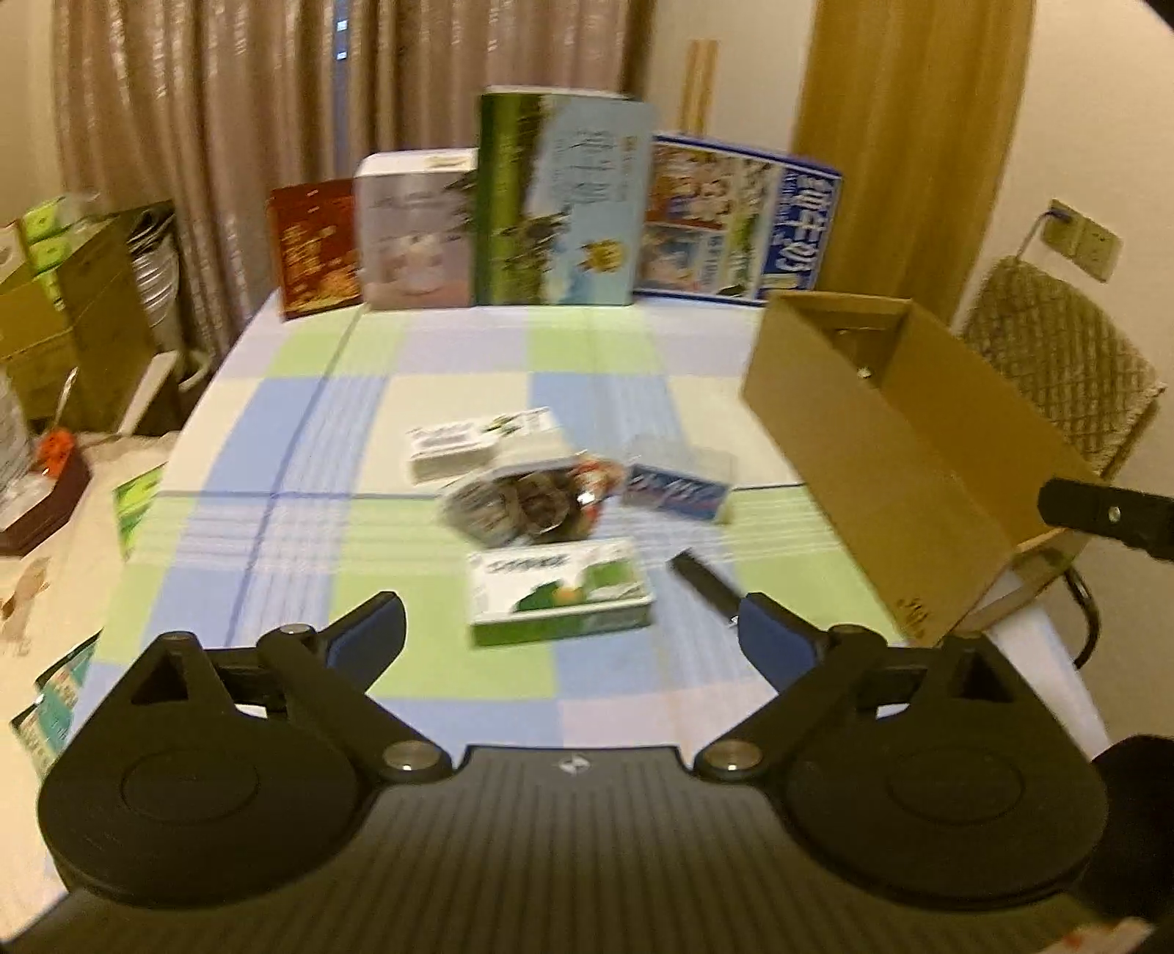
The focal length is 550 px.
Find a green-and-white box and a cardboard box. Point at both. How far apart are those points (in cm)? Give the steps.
Green-and-white box: at (552, 591), depth ≈ 33.5 cm
Cardboard box: at (927, 461), depth ≈ 31.8 cm
Gap across the image ≈ 26.6 cm
Depth gap = 33.5 - 31.8 = 1.7 cm
Total distance = sqrt(gap across the image^2 + depth gap^2) = sqrt(26.6^2 + 1.7^2) = 26.7 cm
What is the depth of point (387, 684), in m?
0.304
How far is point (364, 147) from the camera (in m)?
1.200
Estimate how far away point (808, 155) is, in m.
0.679
